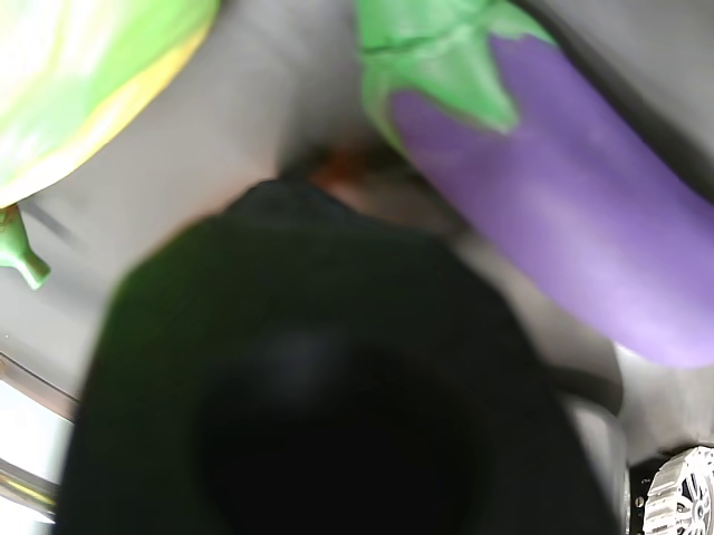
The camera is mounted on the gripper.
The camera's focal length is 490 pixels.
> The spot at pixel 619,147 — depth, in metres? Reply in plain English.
From the viewpoint of this photo, the spot at pixel 619,147 is 0.075 metres away.
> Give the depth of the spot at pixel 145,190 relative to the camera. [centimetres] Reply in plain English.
The z-distance from the camera to the spot at pixel 145,190 is 13.5 centimetres.
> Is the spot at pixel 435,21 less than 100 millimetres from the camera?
yep
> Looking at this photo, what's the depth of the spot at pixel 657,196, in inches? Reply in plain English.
The spot at pixel 657,196 appears at a camera distance of 3.0 inches.
